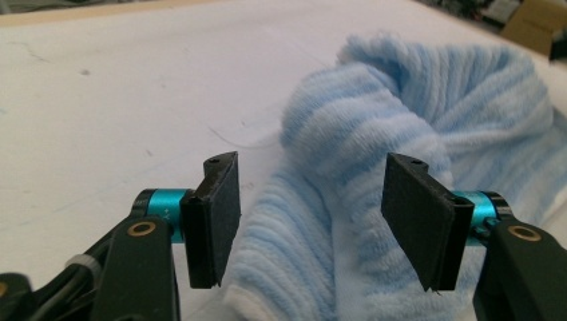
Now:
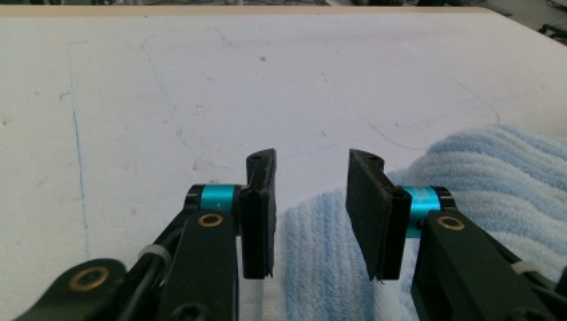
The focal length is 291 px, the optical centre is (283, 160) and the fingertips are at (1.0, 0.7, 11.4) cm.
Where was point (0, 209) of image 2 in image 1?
out of view
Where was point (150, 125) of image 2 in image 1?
out of view
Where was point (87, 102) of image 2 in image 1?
out of view
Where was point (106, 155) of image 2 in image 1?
out of view
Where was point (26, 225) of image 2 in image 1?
out of view
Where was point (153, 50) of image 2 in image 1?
out of view
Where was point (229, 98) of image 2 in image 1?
[24, 131]
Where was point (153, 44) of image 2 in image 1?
out of view
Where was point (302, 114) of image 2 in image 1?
[125, 133]
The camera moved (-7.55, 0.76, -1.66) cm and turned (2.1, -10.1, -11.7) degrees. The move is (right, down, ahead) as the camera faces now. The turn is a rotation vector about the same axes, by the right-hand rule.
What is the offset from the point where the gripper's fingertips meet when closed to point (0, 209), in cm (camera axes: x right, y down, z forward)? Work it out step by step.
Match in image 1: out of view, so can't triangulate
Depth by eye ≈ 12.7 cm
Right of the camera = (x - centre x) × depth / focal length = (0 - 283) × 12.7 / 291 = -12.4 cm
Down from the camera = (y - centre y) × depth / focal length = (209 - 160) × 12.7 / 291 = 2.1 cm
From the fingertips = (right, down, depth) - fingertips = (-12.4, 2.1, 12.7) - (1.0, 0.7, 11.4) = (-13.4, 1.4, 1.3) cm
If I closed now, would that point be between the fingertips? no
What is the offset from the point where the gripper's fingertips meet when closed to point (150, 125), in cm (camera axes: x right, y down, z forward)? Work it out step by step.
Match in image 1: out of view, so can't triangulate
Depth by eye ≈ 17.9 cm
Right of the camera = (x - centre x) × depth / focal length = (150 - 283) × 17.9 / 291 = -8.2 cm
Down from the camera = (y - centre y) × depth / focal length = (125 - 160) × 17.9 / 291 = -2.2 cm
From the fingertips = (right, down, depth) - fingertips = (-8.2, -2.2, 17.9) - (1.0, 0.7, 11.4) = (-9.2, -2.9, 6.5) cm
If I closed now, would that point be between the fingertips? no
